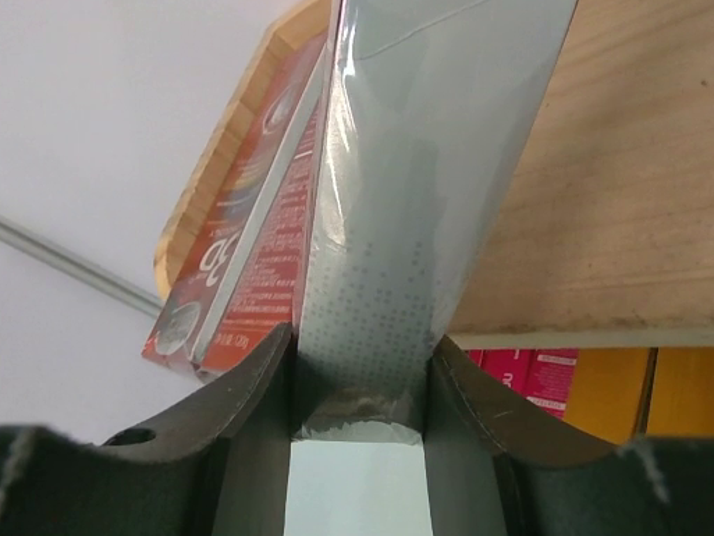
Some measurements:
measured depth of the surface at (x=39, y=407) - 33.3 inches
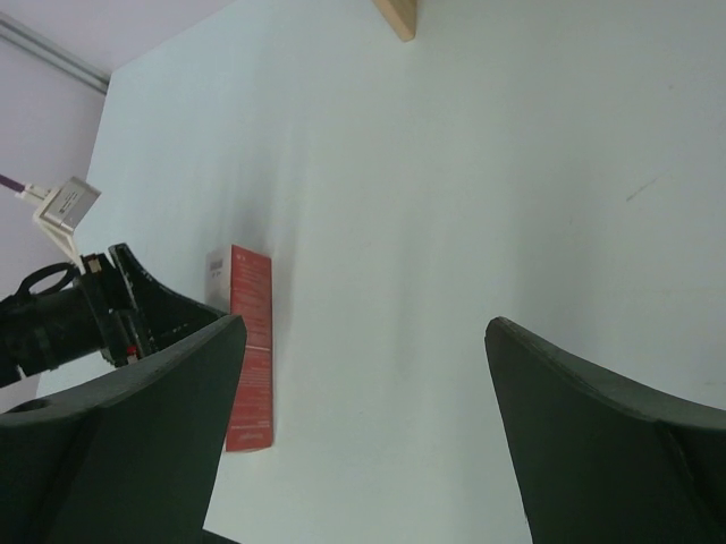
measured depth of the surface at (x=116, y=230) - 27.4 inches
